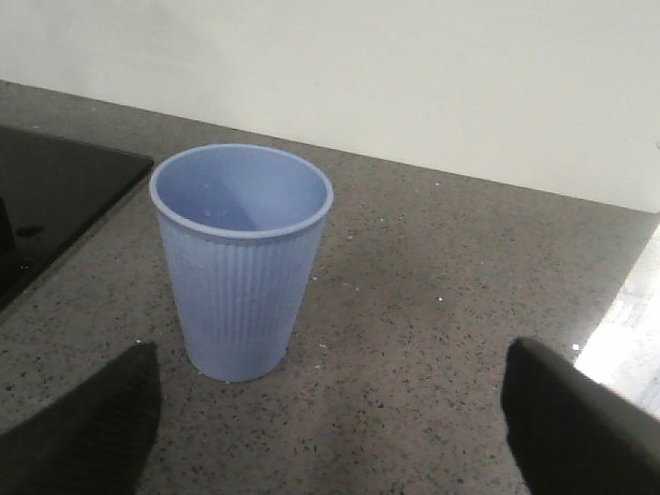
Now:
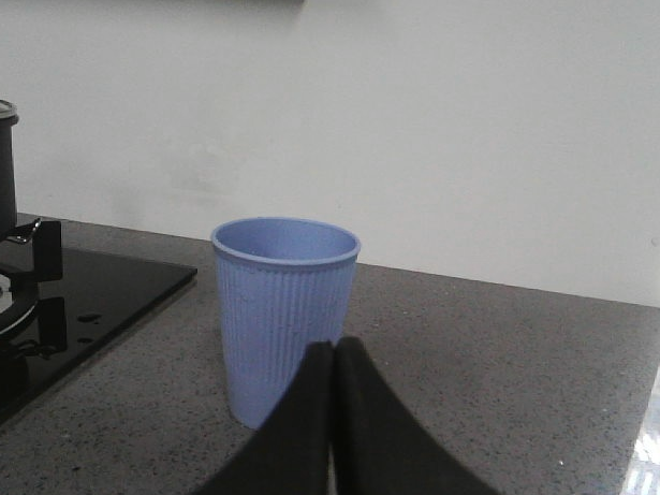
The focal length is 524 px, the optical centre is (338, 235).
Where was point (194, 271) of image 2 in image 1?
[151, 161]
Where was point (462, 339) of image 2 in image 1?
[439, 256]
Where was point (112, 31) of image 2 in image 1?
out of view
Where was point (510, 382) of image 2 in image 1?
[483, 312]
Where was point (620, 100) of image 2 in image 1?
out of view
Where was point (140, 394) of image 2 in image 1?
[89, 332]
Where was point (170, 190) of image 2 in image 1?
[119, 52]
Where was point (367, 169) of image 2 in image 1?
[351, 41]
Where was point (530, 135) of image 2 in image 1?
[546, 12]
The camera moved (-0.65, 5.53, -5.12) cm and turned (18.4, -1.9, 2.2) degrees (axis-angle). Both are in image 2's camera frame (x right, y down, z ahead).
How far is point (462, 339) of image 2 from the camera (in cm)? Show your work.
Match in image 1: (439, 256)
Lens distortion: small
Without the rotation = (439, 256) rotated by (-18.4, 1.9, -2.2) degrees = (469, 429)
Parallax in y = 429 − 339 = 90 px
Pixels from centre = 429 − 235 = 194 px
Depth = (focal length × move down − pixels from centre × move ahead) / parallax = (524 × 5.53 − 194 × (-5.12)) / 90 = (2897.72 − (-993.28)) / 90 = 3891 / 90 = 43.2 cm
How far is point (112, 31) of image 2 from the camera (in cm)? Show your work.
Match in image 1: out of view, so can't triangulate
Depth by eye ≈ 57.3 cm
